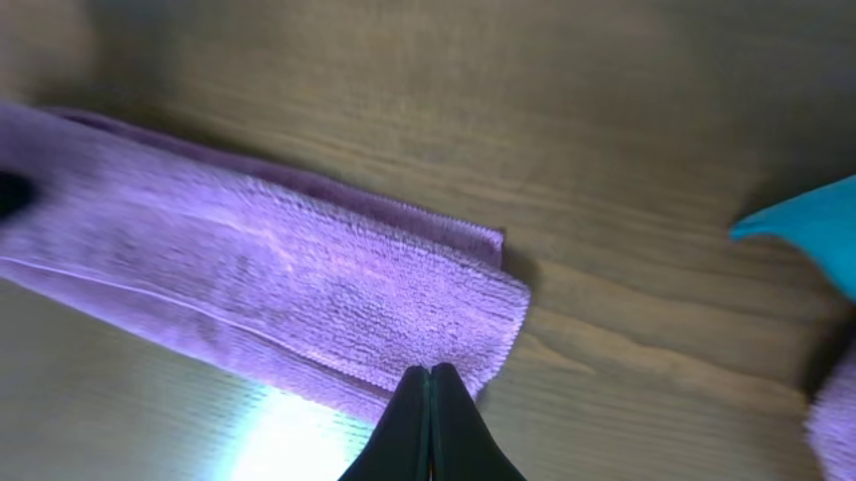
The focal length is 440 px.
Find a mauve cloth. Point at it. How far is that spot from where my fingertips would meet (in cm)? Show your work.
Where the fingertips would meet: pixel (423, 397), depth ~ 9.5 cm
Mauve cloth: pixel (316, 286), depth ~ 23.2 cm
Ahead = object depth - fingertip depth = 23.2 - 9.5 = 13.7 cm
Right of the fingertips ~ -5.7 cm
Down from the fingertips ~ -0.9 cm
Total distance = sqrt(ahead**2 + right**2 + down**2) = sqrt(13.7**2 + (-5.7)**2 + (-0.9)**2) = 14.9 cm
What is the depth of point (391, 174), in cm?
23.8
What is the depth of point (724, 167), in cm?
22.1
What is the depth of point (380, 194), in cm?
23.8
